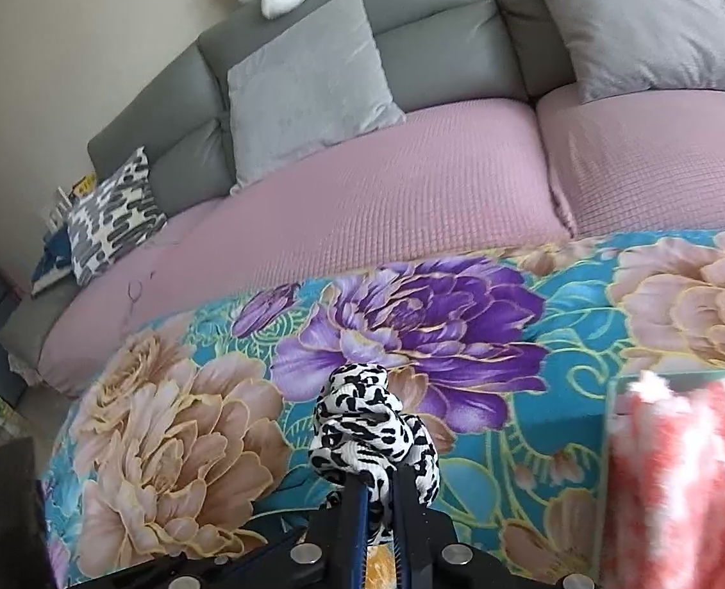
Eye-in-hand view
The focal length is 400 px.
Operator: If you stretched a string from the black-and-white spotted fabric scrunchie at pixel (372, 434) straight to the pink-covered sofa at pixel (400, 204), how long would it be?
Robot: roughly 13.5 in
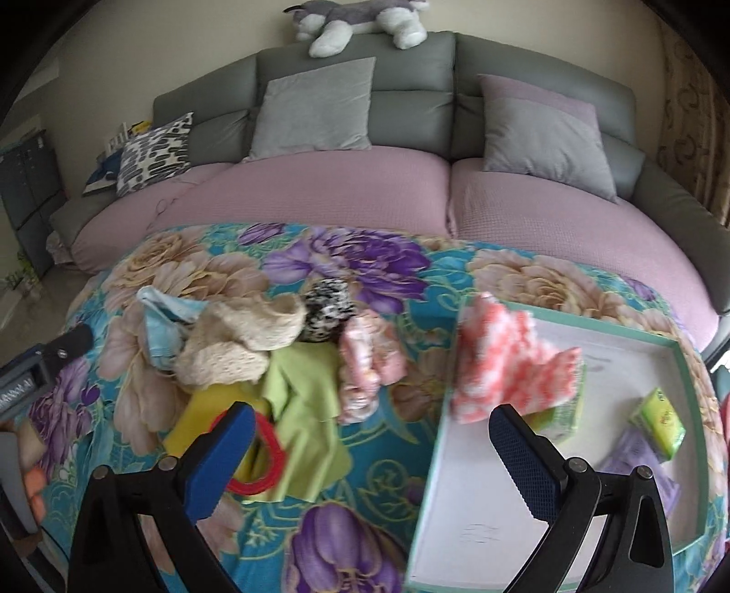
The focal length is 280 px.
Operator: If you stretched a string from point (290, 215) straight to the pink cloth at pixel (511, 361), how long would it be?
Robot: roughly 16.0 in
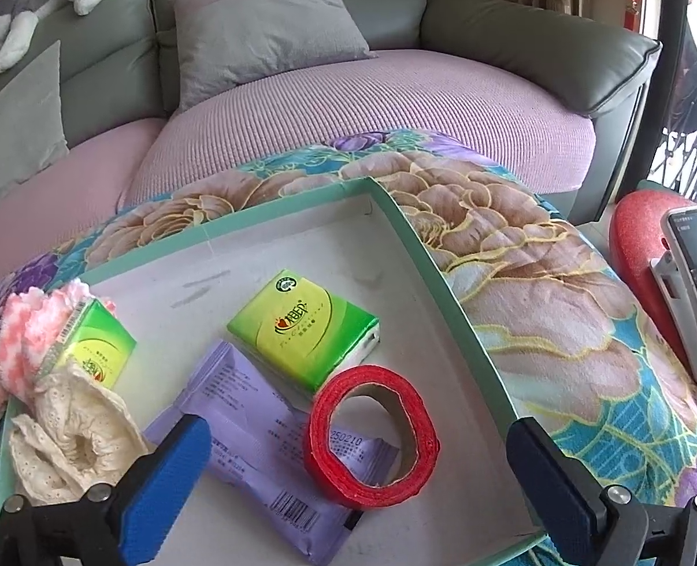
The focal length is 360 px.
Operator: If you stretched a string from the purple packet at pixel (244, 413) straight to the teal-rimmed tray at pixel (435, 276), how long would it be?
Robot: roughly 4.4 in
